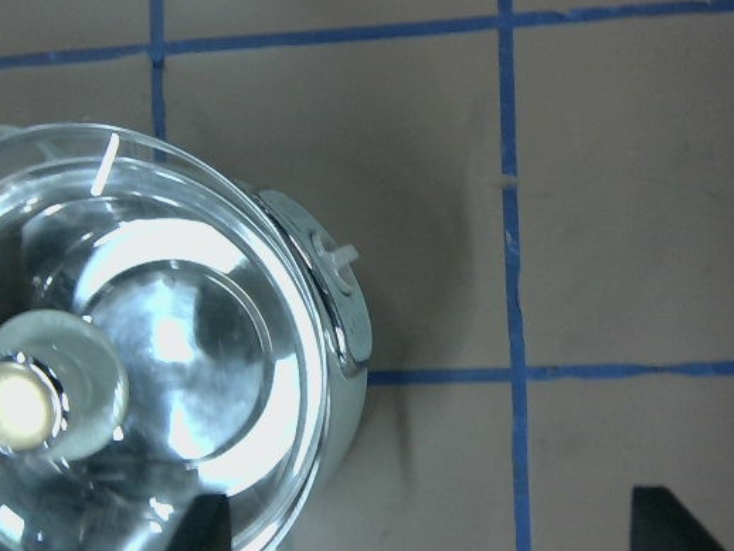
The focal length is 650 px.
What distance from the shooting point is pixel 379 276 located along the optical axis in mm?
447

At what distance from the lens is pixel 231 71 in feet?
1.489

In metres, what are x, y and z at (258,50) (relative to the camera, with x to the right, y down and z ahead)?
(-0.075, -0.156, 0.451)

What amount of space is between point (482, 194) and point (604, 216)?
0.081 meters

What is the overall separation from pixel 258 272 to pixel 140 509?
0.185 m

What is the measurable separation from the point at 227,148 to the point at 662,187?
0.963 feet

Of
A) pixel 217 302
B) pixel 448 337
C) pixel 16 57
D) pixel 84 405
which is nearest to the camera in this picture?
pixel 84 405

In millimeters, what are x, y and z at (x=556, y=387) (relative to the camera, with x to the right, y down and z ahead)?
(126, 75, 435)

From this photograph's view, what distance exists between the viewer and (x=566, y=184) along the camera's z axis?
429 millimetres

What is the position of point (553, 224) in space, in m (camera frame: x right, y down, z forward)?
(0.124, -0.034, 0.431)

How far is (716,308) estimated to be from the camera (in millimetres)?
420

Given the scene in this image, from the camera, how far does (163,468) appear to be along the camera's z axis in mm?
422

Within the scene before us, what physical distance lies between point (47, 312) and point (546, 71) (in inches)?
12.96

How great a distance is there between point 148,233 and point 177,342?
0.071 meters

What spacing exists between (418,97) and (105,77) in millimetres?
223

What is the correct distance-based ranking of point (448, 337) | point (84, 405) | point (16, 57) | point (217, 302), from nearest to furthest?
1. point (84, 405)
2. point (217, 302)
3. point (448, 337)
4. point (16, 57)

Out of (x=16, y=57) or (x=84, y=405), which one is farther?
(x=16, y=57)

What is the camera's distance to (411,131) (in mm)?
440

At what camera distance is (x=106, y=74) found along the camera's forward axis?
46.5cm

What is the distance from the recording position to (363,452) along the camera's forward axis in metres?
0.453

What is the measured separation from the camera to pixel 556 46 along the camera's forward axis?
1.398ft

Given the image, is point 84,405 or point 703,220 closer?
point 84,405
